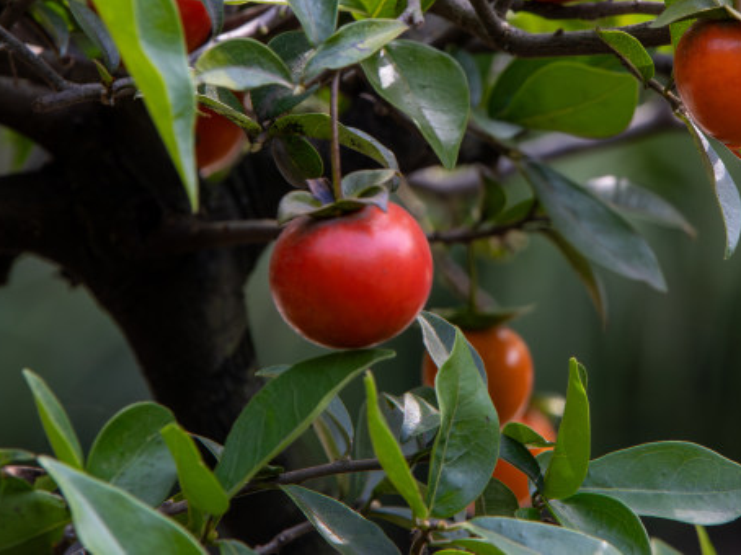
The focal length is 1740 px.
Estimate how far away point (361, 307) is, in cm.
33.1
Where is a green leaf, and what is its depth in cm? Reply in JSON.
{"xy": [123, 4], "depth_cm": 26.0}
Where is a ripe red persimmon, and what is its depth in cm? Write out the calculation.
Position in the image: (351, 276)
Endpoints: (270, 293), (431, 258)
Apparent size = √((431 − 270)² + (293 − 258)²) = 165 px
Actual size ≈ 3.2 cm
Depth = focal length × actual size / apparent size = 1740 × 3.2 / 165 = 33.7 cm
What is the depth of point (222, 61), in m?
0.309
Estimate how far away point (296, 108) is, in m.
0.350
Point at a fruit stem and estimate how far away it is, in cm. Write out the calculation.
Position in the image: (335, 136)
Endpoints: (335, 74), (335, 199)
Apparent size = 199 − 74 = 125 px
Actual size ≈ 2.4 cm
Depth = focal length × actual size / apparent size = 1740 × 2.4 / 125 = 33.4 cm
